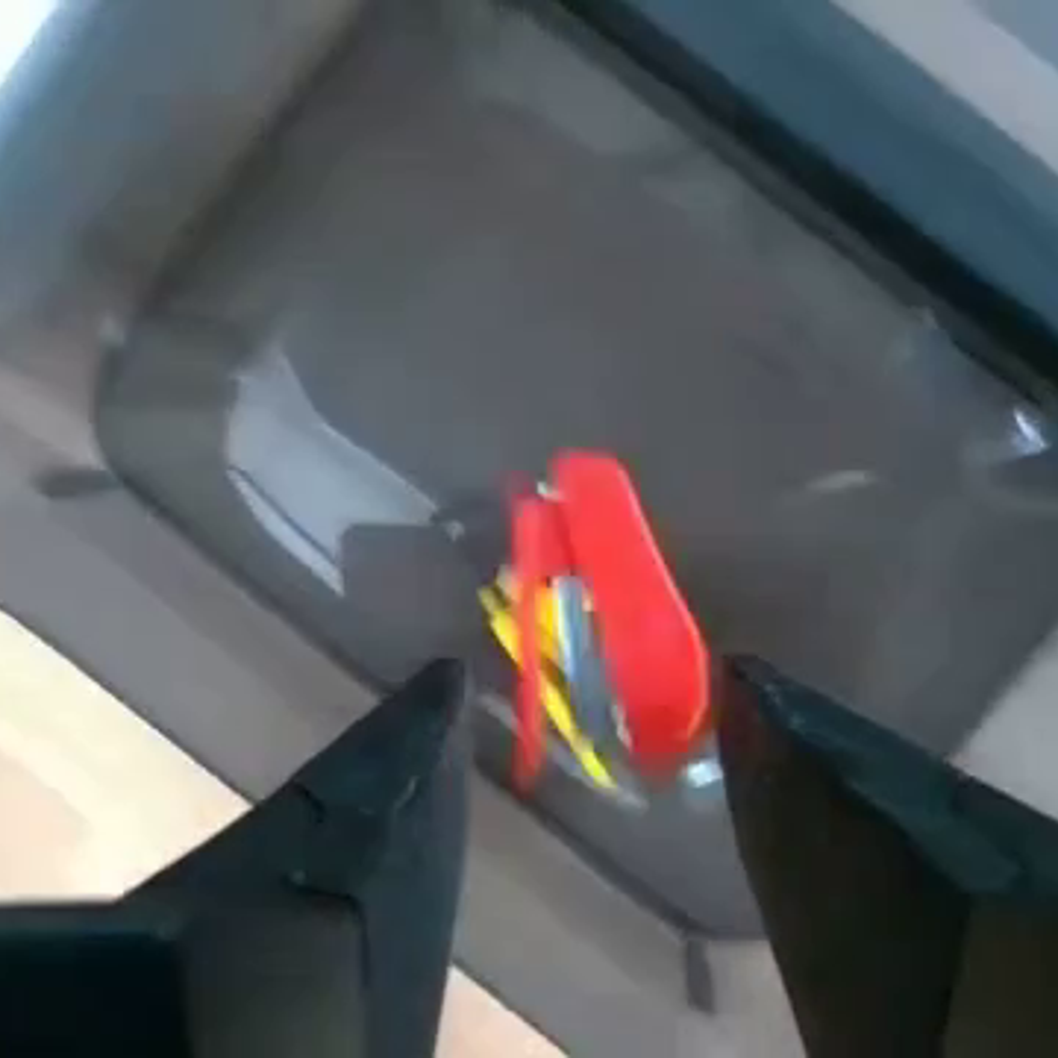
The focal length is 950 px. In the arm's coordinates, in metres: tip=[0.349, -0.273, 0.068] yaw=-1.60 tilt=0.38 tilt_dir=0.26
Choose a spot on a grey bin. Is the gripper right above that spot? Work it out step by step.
Grey bin: at (794, 383)
Spot straight below the gripper: (615, 630)
Offset right in the picture ≈ 0.033 m
Offset up in the picture ≈ 0.046 m
Picture right, in the arm's axes = (cos(yaw), sin(yaw)) = (cos(-1.60), sin(-1.60)) = (-0.029, -1.000)
Picture up, in the arm's axes = (-sin(yaw), cos(yaw)) = (1.000, -0.029)
Move = offset right × picture right + offset up × picture up = 0.033 × (-0.029, -1.000) + 0.046 × (1.000, -0.029) = (0.045, -0.034) m
New position = tip + move = (0.349, -0.273) + (0.045, -0.034) = (0.394, -0.307) m
Distance to move = √(0.045² + (-0.034)²) = 0.056 m
Lined up (within 0.02 m)? 0.056 ≥ 0.02, so no
